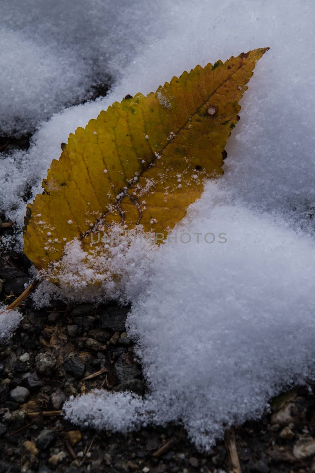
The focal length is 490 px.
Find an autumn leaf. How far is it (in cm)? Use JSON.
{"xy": [139, 159], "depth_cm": 14.2}
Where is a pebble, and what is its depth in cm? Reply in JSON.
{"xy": [290, 414], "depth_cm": 12.5}
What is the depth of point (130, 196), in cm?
14.2
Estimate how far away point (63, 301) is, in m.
0.146
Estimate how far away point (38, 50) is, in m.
0.171
